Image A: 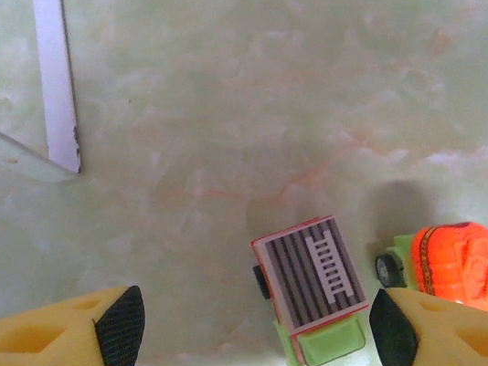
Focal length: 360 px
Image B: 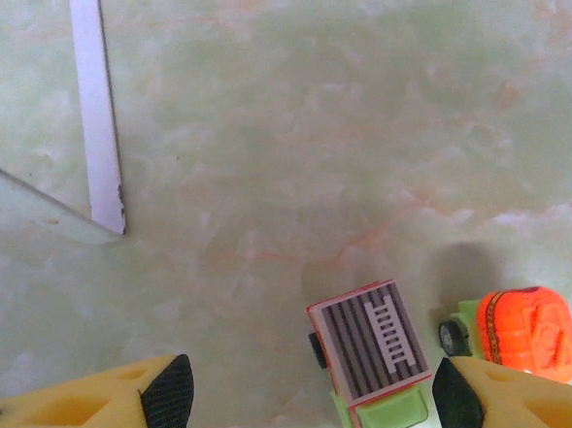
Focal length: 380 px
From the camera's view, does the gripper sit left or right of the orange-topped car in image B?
left
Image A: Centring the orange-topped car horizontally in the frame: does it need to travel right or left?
left
